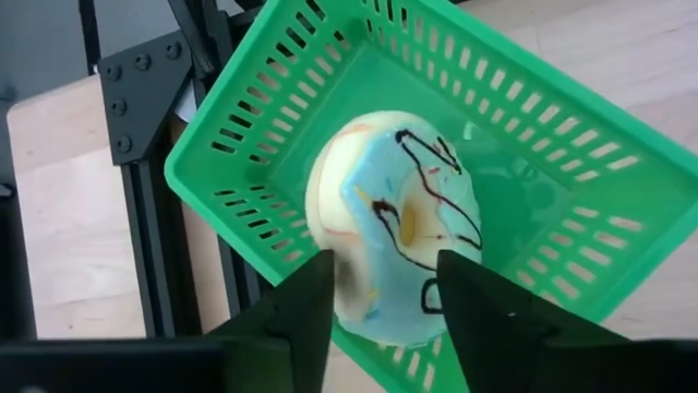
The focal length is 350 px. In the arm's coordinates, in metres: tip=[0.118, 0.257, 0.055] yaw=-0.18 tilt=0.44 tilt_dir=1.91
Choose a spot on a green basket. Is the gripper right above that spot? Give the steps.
Green basket: pixel (585, 180)
Going straight down, the gripper lands at: (384, 261)
Gap right in the image ≈ 0.074 m
Gap up in the image ≈ 0.028 m
Image right, in the arm's axes = (cos(yaw), sin(yaw)) = (cos(-0.18), sin(-0.18)) = (0.984, -0.179)
Image up, in the arm's axes = (-sin(yaw), cos(yaw)) = (0.179, 0.984)
Move = gap right · image right + gap up · image up = 0.074 · (0.984, -0.179) + 0.028 · (0.179, 0.984) = (0.078, 0.014) m
Target = tip + move = (0.118, 0.257) + (0.078, 0.014) = (0.196, 0.271) m
Length of the move = √(0.078² + 0.014²) = 0.079 m
Lined up (within 0.02 m)? 0.079 ≥ 0.02, so no
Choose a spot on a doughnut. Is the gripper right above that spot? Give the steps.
Doughnut: pixel (394, 212)
Going straight down, the gripper lands at: (384, 261)
Gap right in the image ≈ 0.002 m
Gap up in the image ≈ 0.016 m
Image right, in the arm's axes = (cos(yaw), sin(yaw)) = (cos(-0.18), sin(-0.18)) = (0.984, -0.179)
Image up, in the arm's axes = (-sin(yaw), cos(yaw)) = (0.179, 0.984)
Move = gap right · image right + gap up · image up = 0.002 · (0.984, -0.179) + 0.016 · (0.179, 0.984) = (0.005, 0.015) m
Target = tip + move = (0.118, 0.257) + (0.005, 0.015) = (0.123, 0.272) m
Length of the move = √(0.005² + 0.015²) = 0.016 m
Lined up (within 0.02 m)? 0.016 < 0.02, so yes
